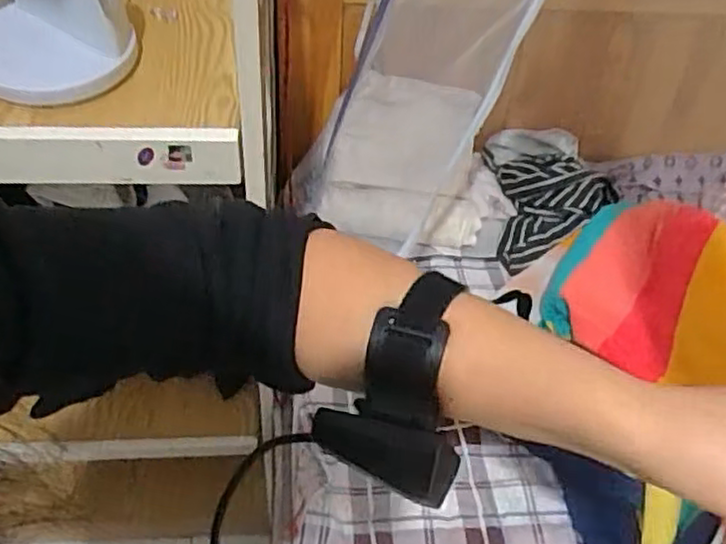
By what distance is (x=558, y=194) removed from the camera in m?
1.199

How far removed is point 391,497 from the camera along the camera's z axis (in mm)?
934

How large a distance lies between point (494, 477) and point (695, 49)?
864 millimetres

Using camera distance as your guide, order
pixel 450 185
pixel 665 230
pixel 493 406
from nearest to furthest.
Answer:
pixel 493 406 < pixel 665 230 < pixel 450 185

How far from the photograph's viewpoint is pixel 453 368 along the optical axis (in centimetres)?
31.8

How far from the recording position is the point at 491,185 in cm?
125.8

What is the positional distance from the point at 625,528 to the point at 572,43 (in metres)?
0.815

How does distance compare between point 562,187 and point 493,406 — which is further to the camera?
point 562,187

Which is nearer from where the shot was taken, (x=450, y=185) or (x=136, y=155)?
(x=136, y=155)

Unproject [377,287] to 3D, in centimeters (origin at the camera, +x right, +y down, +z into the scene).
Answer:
(0.7, 0.8, 33.9)

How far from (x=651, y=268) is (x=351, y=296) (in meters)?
0.756

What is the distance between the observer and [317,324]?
1.093 feet

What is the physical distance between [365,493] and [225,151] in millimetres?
527

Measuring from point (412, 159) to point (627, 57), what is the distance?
0.474 metres

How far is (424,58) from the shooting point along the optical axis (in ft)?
3.900

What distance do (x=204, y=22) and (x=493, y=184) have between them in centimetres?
67.9

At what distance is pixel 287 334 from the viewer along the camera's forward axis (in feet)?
1.110

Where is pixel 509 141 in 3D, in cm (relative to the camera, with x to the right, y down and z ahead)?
(26.3, -23.4, 125.0)

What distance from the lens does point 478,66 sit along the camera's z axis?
114.5cm

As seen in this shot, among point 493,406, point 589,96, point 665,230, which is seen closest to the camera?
point 493,406

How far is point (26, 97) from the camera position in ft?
1.974

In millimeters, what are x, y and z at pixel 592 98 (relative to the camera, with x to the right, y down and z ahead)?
(441, -333, 1337)
